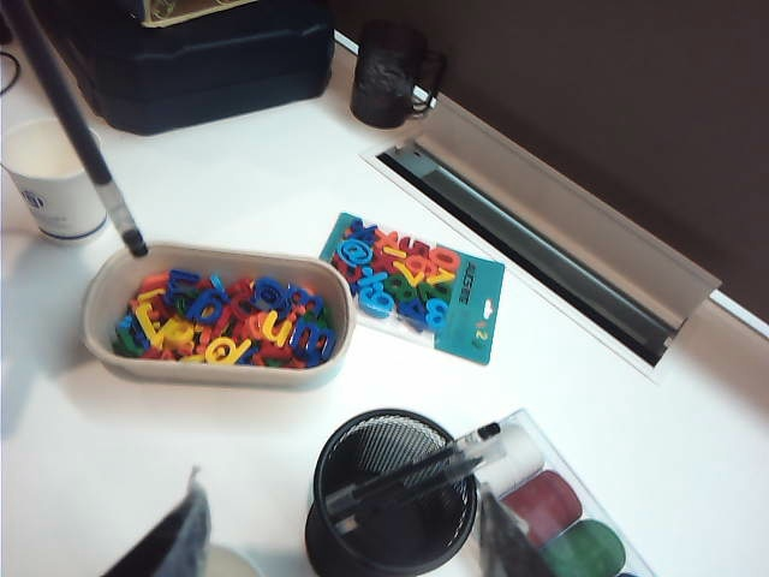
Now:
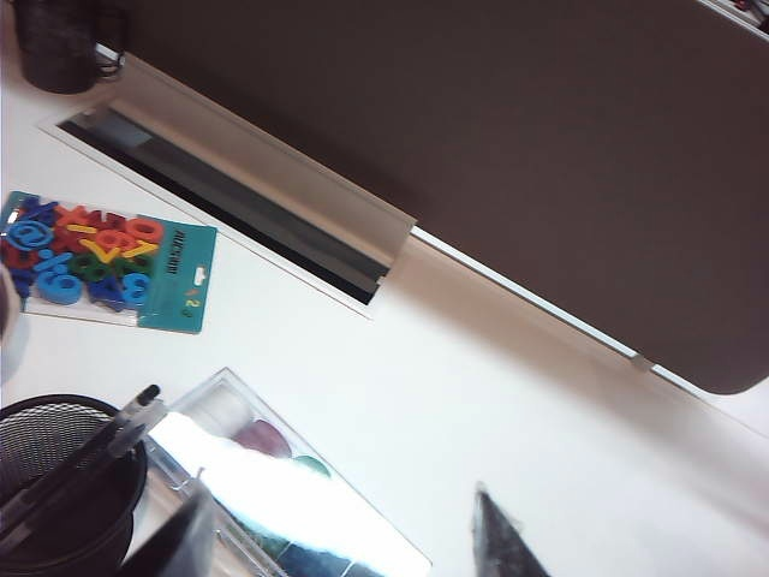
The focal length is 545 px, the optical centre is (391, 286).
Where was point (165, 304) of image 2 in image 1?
[458, 332]
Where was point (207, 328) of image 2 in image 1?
[494, 362]
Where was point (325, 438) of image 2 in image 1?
[606, 504]
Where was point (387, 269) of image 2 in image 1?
[675, 331]
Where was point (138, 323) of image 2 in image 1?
[435, 346]
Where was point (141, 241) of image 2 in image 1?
[441, 269]
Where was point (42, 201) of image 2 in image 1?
[365, 223]
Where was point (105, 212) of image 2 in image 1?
[413, 239]
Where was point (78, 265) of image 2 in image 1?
[391, 284]
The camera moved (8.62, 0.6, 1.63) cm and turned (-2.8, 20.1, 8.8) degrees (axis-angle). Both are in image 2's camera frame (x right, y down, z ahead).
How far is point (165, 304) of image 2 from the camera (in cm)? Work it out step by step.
In image 1: (458, 332)
Lens distortion: small
Without the rotation = (458, 332) rotated by (2.8, -20.1, -8.8) degrees = (269, 310)
Disparity in x = 269 - 165 = 104 px
Pixels from centre = 269 - 391 = -122 px
Depth = (focal length * move right - pixels from centre * move ahead) / disparity = (545 * 8.62 - (-122) * 1.63) / 104 = (4697.9 - (-198.86)) / 104 = 4896.76 / 104 = 47.1 cm
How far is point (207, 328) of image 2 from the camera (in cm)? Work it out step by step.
In image 1: (494, 362)
Lens distortion: small
Without the rotation = (494, 362) rotated by (2.8, -20.1, -8.8) degrees = (310, 333)
Disparity in x = 310 - 207 = 103 px
Pixels from centre = 310 - 391 = -81 px
Depth = (focal length * move right - pixels from centre * move ahead) / disparity = (545 * 8.62 - (-81) * 1.63) / 103 = (4697.9 - (-132.03)) / 103 = 4829.93 / 103 = 46.9 cm
